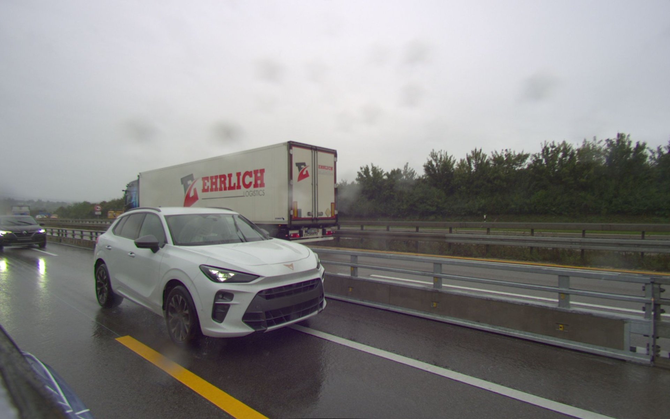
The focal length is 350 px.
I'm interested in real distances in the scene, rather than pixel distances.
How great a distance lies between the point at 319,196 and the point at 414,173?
114ft

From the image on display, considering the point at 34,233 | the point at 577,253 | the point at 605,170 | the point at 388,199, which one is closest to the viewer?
the point at 577,253

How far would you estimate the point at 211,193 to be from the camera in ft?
51.4

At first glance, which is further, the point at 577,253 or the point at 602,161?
the point at 602,161

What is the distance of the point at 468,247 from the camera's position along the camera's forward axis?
12.4 metres

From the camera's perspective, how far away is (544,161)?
3422 centimetres

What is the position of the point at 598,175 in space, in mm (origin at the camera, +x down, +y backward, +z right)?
(-2841, -30774, 23777)

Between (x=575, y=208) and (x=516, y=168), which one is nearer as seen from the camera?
(x=575, y=208)

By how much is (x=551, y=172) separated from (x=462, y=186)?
842 centimetres

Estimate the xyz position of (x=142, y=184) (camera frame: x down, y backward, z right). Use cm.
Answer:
(-126, -1940, -1043)

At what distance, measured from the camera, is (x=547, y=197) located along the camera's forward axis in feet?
107

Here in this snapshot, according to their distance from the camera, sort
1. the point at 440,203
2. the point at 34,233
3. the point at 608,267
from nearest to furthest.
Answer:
the point at 608,267, the point at 34,233, the point at 440,203

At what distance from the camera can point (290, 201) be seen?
12.2m

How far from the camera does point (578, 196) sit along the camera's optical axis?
31.1 meters

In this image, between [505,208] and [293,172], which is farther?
[505,208]

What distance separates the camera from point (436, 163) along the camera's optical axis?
41.1m

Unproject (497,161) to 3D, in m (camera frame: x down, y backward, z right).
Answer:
(-4.59, -35.10, 16.90)

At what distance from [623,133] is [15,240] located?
42.6 m

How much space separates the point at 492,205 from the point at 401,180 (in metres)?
12.4

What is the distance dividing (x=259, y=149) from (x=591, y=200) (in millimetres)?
29688

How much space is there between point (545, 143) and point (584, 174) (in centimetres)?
484

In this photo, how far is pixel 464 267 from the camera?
9.52 metres

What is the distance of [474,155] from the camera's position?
37.7 m
